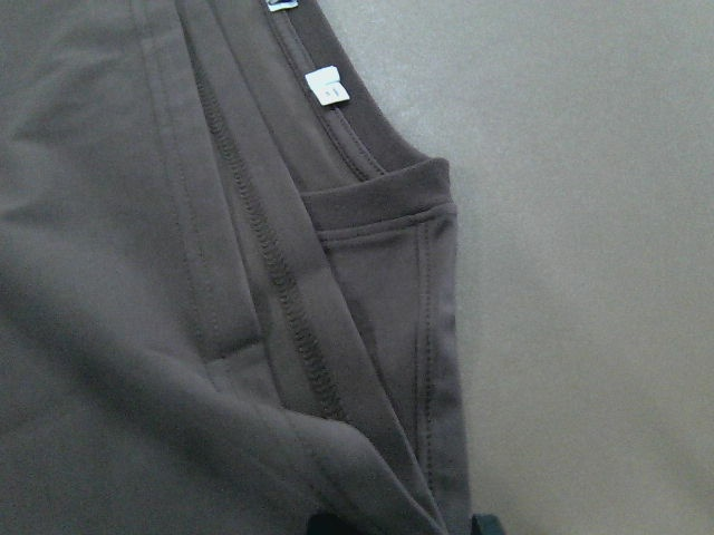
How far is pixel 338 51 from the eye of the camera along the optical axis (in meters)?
0.22

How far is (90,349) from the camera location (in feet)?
0.59

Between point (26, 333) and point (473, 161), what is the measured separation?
0.18 metres

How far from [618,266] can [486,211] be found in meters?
0.05

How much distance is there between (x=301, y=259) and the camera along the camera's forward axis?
0.613 feet

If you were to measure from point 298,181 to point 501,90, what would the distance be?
89mm

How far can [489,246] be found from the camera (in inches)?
7.22

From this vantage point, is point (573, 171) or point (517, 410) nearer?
point (517, 410)

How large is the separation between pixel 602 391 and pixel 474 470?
0.05 m

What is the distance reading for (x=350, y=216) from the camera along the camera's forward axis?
191 millimetres

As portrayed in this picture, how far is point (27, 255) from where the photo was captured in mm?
196

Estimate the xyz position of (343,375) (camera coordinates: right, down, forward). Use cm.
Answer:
(-0.5, 3.6, 16.9)

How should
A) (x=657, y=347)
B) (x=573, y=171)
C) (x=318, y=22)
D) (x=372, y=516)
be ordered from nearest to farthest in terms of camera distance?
1. (x=372, y=516)
2. (x=657, y=347)
3. (x=573, y=171)
4. (x=318, y=22)

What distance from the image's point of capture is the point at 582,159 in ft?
0.63

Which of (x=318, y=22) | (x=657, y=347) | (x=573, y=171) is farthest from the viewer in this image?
(x=318, y=22)

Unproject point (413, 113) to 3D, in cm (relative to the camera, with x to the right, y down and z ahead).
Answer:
(2.2, -6.1, 20.7)

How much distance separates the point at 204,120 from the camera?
213 millimetres

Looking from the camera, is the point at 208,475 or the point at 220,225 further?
the point at 220,225

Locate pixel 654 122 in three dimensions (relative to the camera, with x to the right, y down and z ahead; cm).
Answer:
(11.2, -5.5, 19.6)

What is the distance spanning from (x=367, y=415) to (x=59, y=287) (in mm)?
123

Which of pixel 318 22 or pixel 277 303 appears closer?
pixel 277 303

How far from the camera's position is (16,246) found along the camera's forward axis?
0.648ft

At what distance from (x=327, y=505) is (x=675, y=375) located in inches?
4.54
